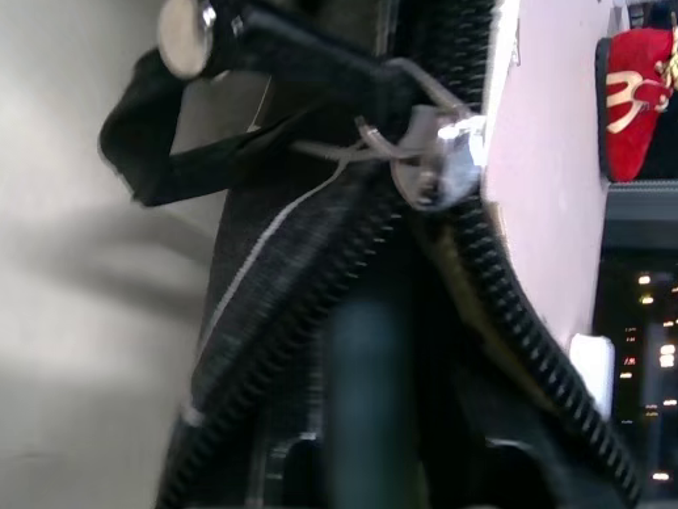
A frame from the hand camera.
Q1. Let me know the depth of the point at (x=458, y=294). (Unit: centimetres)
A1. about 6.4 cm

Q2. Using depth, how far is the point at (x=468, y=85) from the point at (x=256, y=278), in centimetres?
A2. about 3.6 cm

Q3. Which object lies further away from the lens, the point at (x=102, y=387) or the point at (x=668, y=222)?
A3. the point at (x=668, y=222)

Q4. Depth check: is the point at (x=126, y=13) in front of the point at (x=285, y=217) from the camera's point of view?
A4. no

